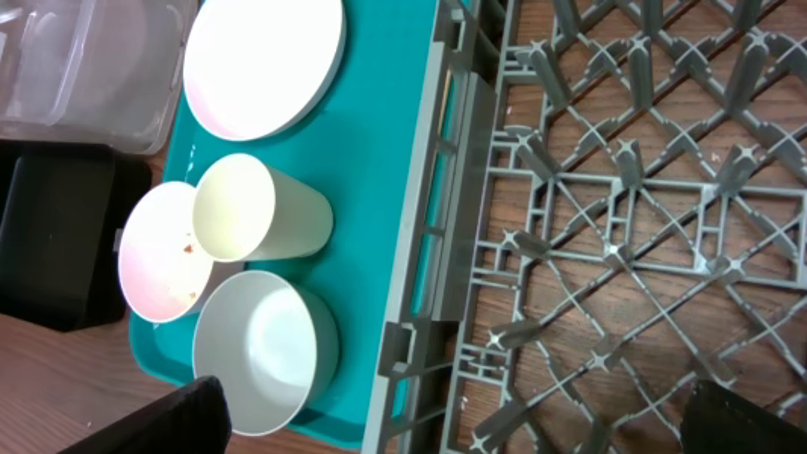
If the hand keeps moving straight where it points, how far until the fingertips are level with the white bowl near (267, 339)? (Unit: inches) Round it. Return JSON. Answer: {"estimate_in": 10}
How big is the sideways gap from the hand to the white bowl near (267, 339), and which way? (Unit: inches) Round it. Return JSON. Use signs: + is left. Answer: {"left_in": 6}
